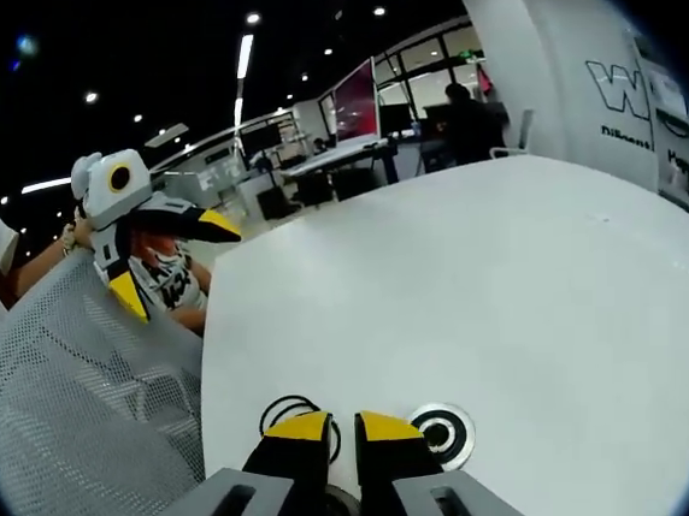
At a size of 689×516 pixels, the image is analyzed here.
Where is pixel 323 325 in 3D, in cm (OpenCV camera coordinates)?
(-1.9, 6.0, 22.2)

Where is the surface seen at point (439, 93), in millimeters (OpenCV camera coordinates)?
(1175, -2124, 2578)

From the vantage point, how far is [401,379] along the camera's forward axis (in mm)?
152

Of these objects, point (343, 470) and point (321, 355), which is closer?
point (343, 470)

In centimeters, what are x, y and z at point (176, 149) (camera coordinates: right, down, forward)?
(-307.6, -210.3, 367.3)

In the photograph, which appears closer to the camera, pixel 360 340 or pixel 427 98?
pixel 360 340

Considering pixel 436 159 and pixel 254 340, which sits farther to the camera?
pixel 436 159

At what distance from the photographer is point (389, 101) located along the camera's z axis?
3.19 metres

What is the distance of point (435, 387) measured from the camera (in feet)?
0.45

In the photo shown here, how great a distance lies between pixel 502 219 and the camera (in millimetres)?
305

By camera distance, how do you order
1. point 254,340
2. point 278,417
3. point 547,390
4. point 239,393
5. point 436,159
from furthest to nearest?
1. point 436,159
2. point 254,340
3. point 239,393
4. point 278,417
5. point 547,390

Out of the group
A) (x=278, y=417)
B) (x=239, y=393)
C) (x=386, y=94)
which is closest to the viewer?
(x=278, y=417)

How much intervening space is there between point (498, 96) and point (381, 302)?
216.0cm

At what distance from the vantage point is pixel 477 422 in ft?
0.35

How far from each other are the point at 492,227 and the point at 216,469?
38.3cm

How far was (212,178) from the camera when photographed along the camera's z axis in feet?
12.84

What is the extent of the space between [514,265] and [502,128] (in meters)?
1.97

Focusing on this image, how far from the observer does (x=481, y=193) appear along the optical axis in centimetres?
41.4

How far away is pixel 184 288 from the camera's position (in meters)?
0.65

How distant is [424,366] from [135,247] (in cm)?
33.1

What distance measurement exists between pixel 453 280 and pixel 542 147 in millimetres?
1776

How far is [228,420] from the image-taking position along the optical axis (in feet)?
0.49

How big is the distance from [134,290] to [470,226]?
1.224 ft
